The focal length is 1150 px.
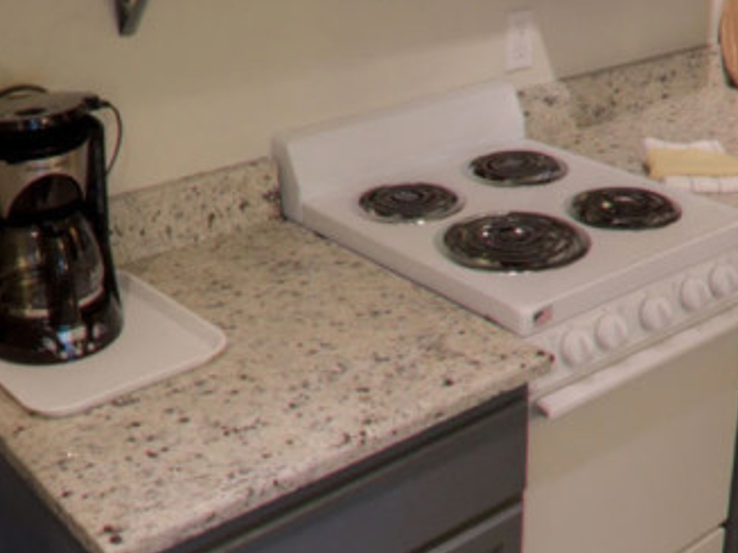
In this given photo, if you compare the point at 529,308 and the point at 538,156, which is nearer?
the point at 529,308

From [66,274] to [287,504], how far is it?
1.35ft

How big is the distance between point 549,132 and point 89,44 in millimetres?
967

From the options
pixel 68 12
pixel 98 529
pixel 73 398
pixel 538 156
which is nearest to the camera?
pixel 98 529

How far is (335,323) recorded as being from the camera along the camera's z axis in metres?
1.55

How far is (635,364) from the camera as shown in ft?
5.37

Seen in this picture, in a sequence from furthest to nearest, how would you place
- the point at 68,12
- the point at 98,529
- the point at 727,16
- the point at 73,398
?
the point at 727,16
the point at 68,12
the point at 73,398
the point at 98,529

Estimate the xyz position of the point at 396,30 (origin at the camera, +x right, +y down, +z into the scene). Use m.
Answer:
(0.05, -0.42, 1.99)

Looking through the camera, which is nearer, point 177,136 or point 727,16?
point 177,136

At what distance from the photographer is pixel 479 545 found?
151 cm

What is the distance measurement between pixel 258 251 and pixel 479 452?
532mm

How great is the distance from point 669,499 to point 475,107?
2.55 feet

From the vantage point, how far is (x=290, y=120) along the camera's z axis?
1.90 metres

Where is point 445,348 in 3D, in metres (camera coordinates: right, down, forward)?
(0.10, 0.09, 1.48)

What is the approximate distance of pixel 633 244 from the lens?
170 centimetres

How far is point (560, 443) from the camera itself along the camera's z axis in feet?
5.27

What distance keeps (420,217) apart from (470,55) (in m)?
0.45

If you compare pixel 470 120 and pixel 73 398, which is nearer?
pixel 73 398

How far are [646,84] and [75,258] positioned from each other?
4.58 feet

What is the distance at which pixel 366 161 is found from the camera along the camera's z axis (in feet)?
6.45

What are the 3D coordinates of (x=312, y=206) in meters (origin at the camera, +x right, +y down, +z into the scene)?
(-0.09, -0.11, 1.86)

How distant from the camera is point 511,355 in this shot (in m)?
1.46

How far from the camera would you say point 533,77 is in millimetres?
2239
